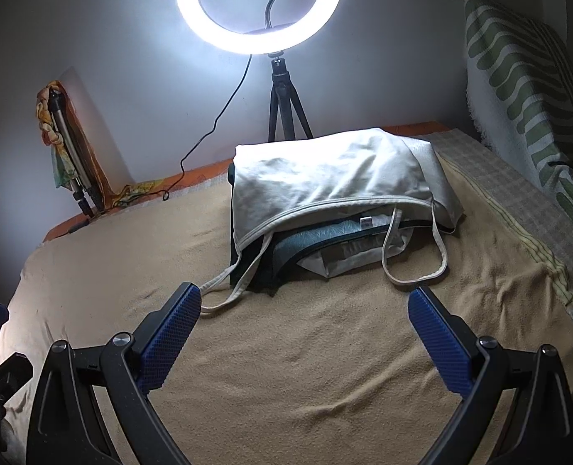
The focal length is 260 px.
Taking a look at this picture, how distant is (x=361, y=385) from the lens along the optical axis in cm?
19.6

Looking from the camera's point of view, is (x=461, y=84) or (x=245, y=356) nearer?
(x=245, y=356)

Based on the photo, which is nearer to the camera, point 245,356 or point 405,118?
point 245,356

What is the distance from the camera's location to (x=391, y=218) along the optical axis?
27.4 cm

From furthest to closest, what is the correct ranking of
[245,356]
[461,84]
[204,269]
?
[461,84], [204,269], [245,356]

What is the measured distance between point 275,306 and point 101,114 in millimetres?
507

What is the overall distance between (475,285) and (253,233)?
0.866 feet

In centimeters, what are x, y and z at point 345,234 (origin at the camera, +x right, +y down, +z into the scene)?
(6.4, 0.2, 27.8)

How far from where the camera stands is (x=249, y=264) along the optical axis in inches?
11.51

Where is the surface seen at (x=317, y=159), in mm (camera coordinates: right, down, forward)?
(39, -94, 324)

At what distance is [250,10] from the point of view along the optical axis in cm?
29.2

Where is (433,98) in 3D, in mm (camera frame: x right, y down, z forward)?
(363, -331, 500)

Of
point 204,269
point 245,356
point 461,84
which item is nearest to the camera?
point 245,356

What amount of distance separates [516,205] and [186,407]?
54.9cm

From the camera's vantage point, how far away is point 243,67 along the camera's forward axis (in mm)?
390

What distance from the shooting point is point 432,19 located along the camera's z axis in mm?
360

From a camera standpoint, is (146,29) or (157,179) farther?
(157,179)

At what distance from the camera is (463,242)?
276 mm

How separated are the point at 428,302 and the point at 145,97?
534mm

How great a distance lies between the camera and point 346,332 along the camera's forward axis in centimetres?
23.7

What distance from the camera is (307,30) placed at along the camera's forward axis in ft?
1.011

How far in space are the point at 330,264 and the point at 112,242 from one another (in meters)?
0.426

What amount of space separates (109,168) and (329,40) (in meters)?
0.544
